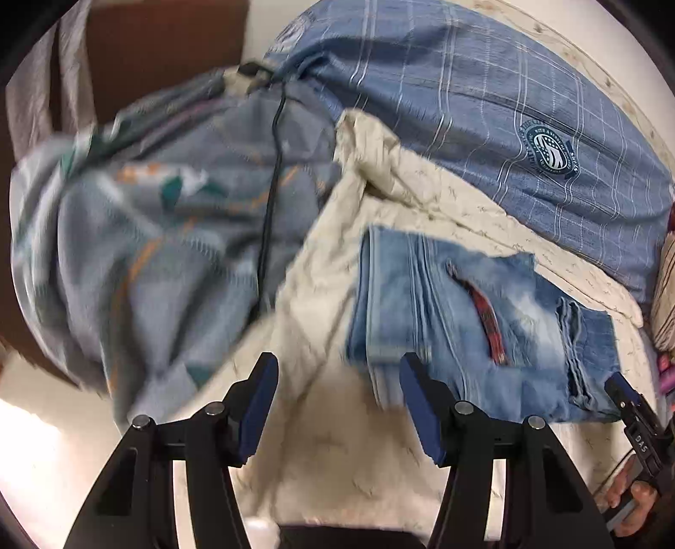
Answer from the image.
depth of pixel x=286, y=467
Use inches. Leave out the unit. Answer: 5.9
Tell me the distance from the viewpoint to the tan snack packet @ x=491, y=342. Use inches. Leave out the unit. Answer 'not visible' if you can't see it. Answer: not visible
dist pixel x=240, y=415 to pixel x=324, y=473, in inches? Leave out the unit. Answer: 5.1
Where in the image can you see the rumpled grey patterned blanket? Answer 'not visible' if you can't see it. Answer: x=146, y=253
